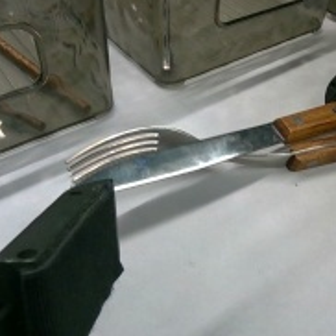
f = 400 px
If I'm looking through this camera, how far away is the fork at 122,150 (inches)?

about 7.5 in

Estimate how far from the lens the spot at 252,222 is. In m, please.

about 0.176 m

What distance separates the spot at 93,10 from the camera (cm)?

about 18.3 cm

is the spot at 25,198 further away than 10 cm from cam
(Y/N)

Y

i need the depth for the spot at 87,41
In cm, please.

about 19.2 cm

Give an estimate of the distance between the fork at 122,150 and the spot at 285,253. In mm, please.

about 87 mm

